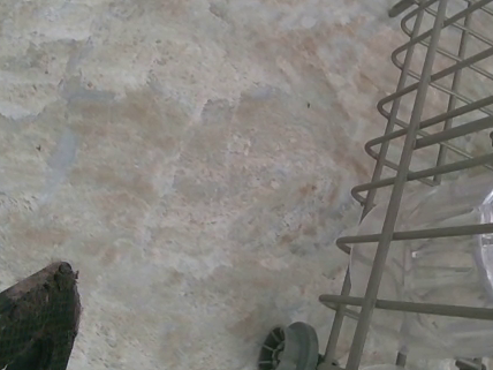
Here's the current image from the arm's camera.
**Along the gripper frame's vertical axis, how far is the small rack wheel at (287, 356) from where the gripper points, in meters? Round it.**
0.12 meters down

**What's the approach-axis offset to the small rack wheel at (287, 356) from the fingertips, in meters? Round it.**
roughly 0.07 meters

